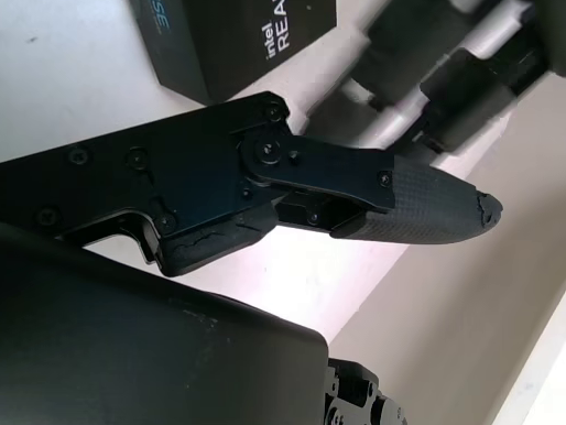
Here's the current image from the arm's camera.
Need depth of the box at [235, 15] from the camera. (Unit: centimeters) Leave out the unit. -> 19.5
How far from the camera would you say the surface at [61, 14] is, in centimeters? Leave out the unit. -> 17.8
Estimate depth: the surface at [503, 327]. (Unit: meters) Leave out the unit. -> 0.808
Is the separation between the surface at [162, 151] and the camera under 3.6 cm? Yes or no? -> no
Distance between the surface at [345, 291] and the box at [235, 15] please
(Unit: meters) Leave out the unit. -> 0.489
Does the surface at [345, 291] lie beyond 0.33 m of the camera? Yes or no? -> yes
